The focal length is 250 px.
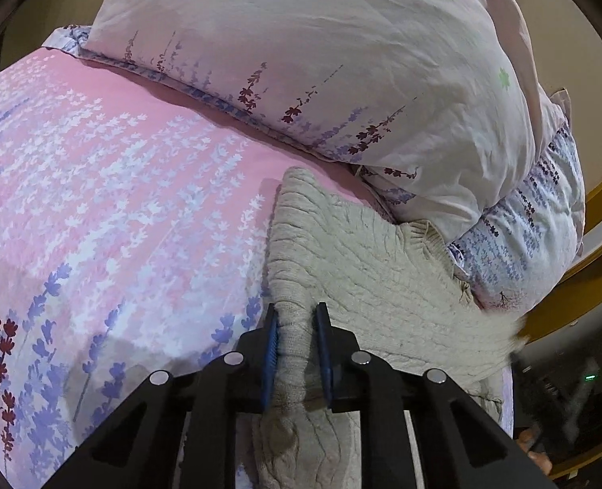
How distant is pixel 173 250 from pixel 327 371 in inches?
3.47

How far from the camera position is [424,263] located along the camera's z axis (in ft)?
0.83

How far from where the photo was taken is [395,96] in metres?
0.15

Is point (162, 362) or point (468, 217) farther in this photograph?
point (468, 217)

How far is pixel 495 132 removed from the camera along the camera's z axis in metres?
0.16

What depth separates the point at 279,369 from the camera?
9.8 centimetres

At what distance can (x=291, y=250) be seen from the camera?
133 mm

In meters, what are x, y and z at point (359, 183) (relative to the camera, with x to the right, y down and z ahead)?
(0.060, -0.062, 0.243)

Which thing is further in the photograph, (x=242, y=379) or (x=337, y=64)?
(x=337, y=64)

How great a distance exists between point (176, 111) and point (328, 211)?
0.14 metres

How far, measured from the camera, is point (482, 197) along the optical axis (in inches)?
9.37

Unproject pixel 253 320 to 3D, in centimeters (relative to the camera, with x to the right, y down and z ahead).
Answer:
(-2.4, 3.8, 11.9)

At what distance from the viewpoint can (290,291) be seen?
4.76 inches

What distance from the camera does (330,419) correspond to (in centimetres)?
9.9

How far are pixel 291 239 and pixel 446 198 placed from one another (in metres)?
0.18

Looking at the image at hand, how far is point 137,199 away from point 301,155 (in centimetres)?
14.4

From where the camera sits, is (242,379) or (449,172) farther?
(449,172)

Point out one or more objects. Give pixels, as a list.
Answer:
- cream cable-knit sweater (383, 277)
